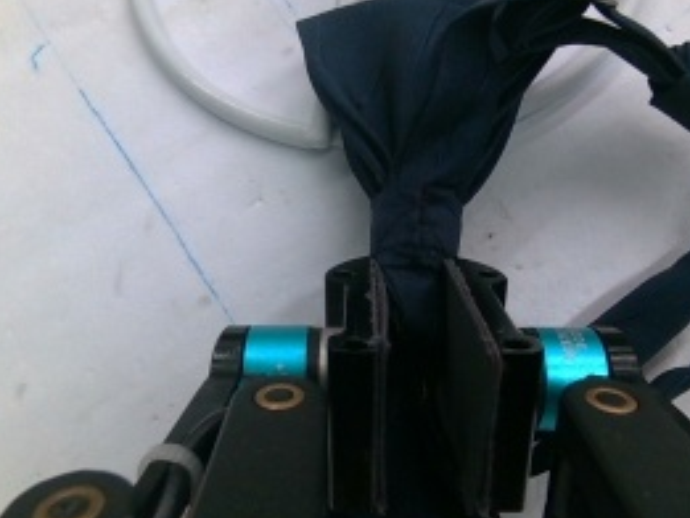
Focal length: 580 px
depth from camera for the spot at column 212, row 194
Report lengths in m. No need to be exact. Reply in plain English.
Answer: Roughly 0.13 m from the viewpoint.
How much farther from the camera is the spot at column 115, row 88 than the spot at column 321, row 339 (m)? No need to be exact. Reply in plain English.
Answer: Around 0.07 m deeper.
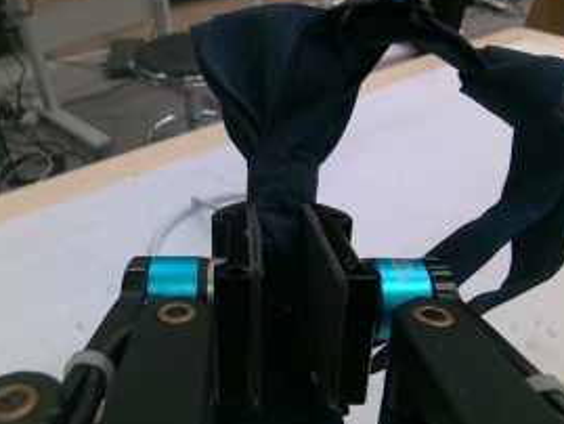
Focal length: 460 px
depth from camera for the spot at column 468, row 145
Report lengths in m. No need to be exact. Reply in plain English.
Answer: Roughly 0.46 m from the viewpoint.
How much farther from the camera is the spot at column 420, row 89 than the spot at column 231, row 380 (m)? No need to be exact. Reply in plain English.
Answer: Around 0.48 m deeper.
